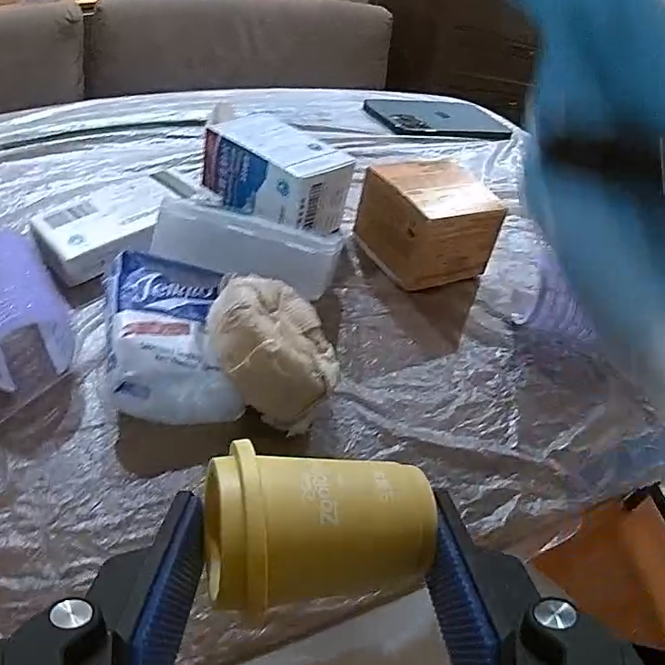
Suppose a leash fixed at the camera lets a toy go as far as the yellow lidded cup at most. Could the toy get to the purple roll? no
Seen from behind a backlit sign showing this photo, does the white-blue packet at (160, 338) appear to the left or right of the beige crumpled wad? right
Coming at the white-blue packet at (160, 338) from the same side as the yellow lidded cup: is that the right or left in the camera image? right
Hooking the purple roll and towing it leftward across the picture would take it which way, toward the centre or away from the centre? away from the centre
Scanning this photo from bottom to top, which do you reach first, the yellow lidded cup or the phone? the yellow lidded cup
In this photo, which way should my eyes move to go from the phone to the yellow lidded cup, left or right? left
